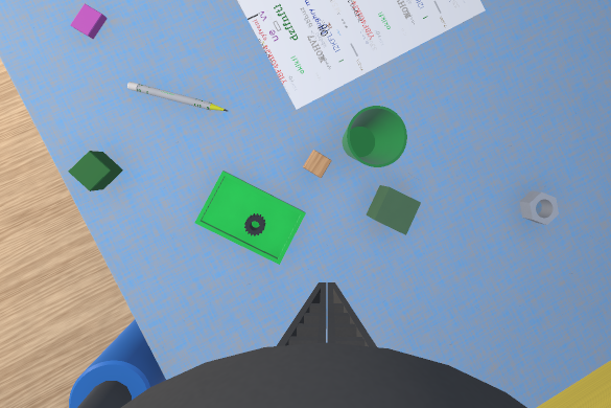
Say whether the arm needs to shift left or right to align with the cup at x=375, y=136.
Right.
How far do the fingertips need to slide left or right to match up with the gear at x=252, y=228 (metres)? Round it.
0.09 metres to the left.
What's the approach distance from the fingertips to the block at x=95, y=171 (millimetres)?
~246 millimetres.
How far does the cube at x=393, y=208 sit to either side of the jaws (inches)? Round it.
3 inches to the right.
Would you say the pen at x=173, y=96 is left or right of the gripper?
Left.
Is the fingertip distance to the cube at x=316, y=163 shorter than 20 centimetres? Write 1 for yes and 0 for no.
0
